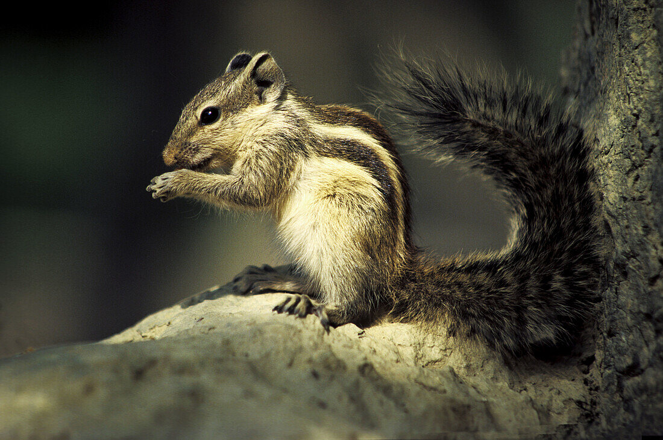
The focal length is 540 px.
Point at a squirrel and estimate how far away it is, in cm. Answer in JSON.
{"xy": [372, 208], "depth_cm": 16.4}
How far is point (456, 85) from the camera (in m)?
0.16
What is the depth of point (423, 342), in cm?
16.4
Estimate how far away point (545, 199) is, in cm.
16.1
